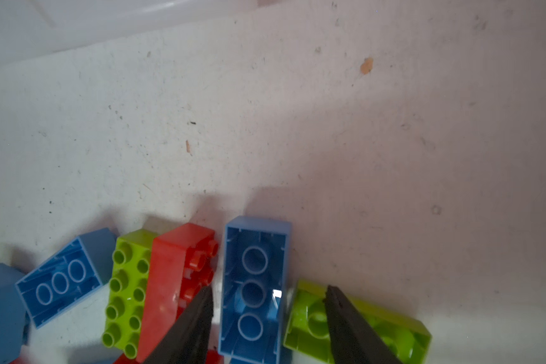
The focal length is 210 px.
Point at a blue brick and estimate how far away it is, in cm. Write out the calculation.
Pixel: (256, 244)
Endpoints: (222, 290), (284, 293)
Size in the image = √((284 − 222)² + (293 − 290)²) = 62 px
Real size ≈ 3.2 cm
Distance from the camera = focal length × real size / size in the image = 210 × 3.2 / 62 = 10.8 cm
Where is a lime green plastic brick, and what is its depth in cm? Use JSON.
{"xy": [127, 283], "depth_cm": 13.0}
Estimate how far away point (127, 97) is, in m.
0.140
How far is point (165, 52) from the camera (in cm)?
13.3
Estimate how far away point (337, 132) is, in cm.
11.4
